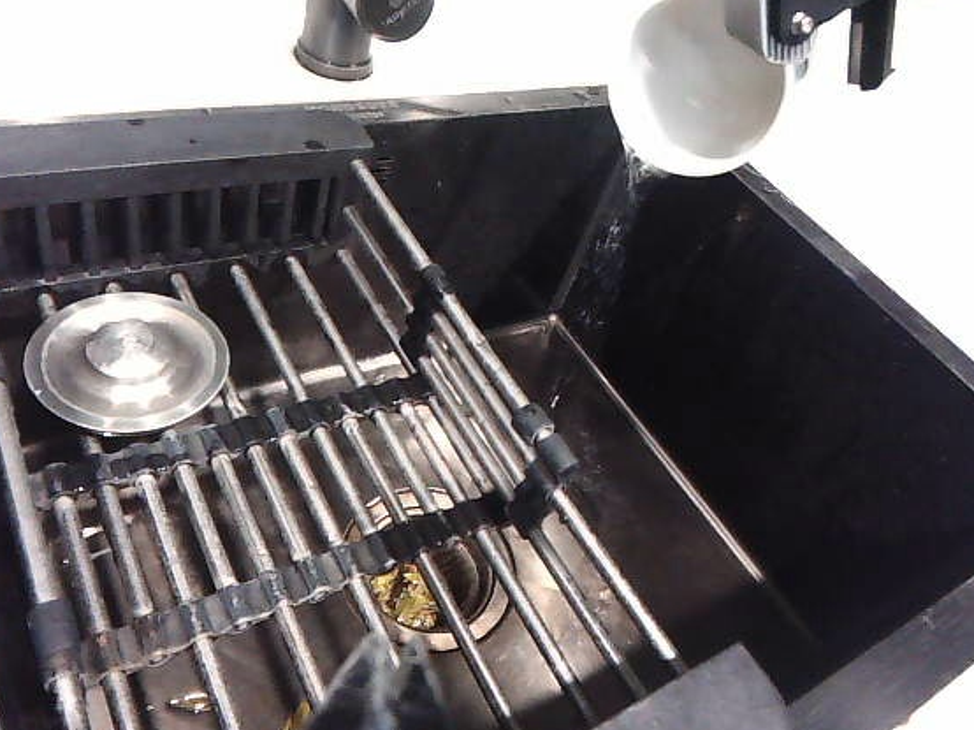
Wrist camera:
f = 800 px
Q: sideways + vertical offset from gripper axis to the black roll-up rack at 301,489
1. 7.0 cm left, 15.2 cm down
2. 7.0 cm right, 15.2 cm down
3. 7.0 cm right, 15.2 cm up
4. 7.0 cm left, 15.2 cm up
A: 1
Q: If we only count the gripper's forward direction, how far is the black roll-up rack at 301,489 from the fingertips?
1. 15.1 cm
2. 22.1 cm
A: 2
